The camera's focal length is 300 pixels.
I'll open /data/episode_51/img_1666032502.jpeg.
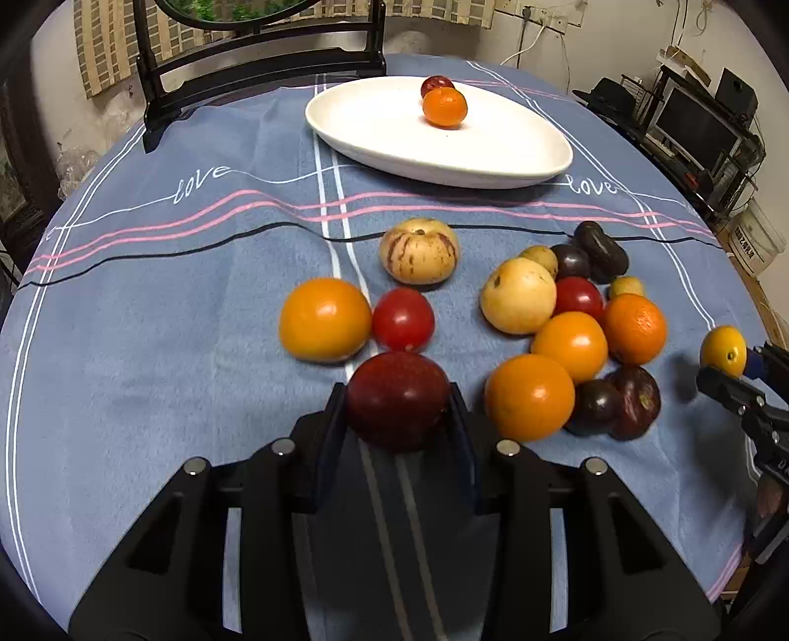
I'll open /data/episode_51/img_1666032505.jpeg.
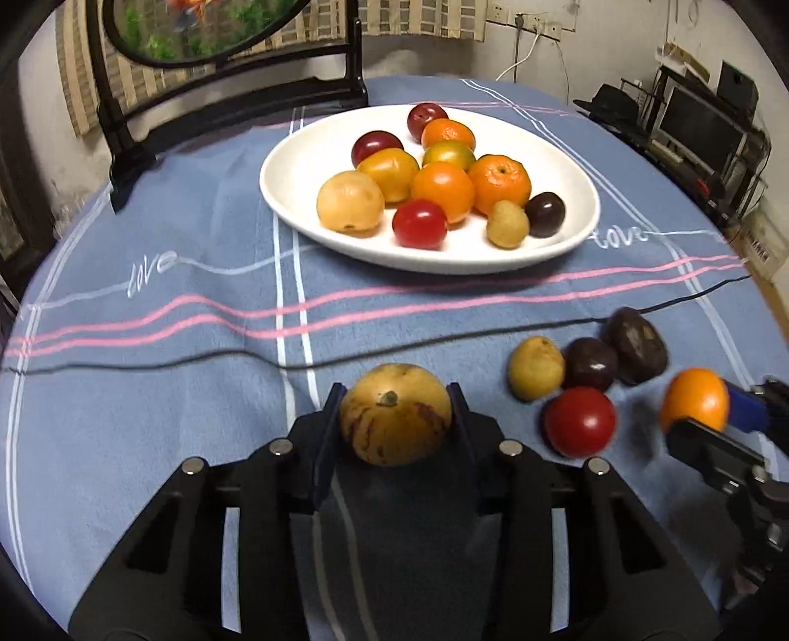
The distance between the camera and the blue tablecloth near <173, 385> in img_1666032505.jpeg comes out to 122 millimetres.
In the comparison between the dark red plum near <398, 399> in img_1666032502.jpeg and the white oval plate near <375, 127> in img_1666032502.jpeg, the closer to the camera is the dark red plum.
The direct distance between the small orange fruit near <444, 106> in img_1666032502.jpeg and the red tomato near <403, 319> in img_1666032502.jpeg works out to 238 millimetres.
